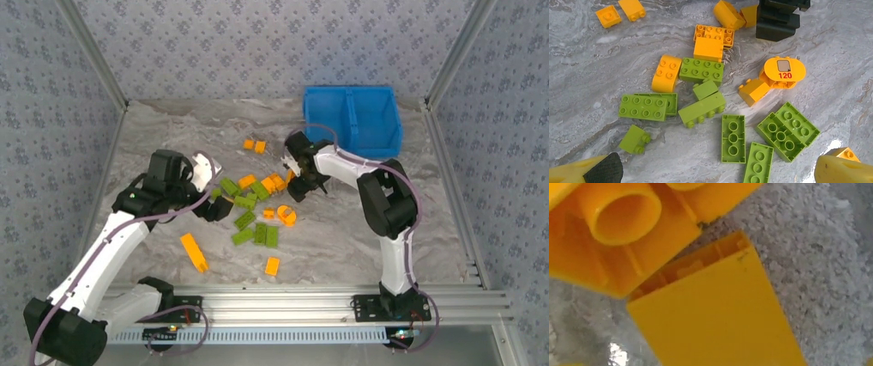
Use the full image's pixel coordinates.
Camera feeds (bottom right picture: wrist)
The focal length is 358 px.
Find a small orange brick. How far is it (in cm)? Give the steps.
Location: (716, 332)
Edge pixels: (658, 358), (778, 302)
Size in pixels = √((778 − 658)² + (358 − 302)²) = 132 px
True size ≈ 3.1 cm
Distance = focal length × true size / size in pixels = 358 × 3.1 / 132 = 8.4 cm
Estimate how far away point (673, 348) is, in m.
0.084
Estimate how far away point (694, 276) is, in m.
0.079
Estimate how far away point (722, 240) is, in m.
0.087
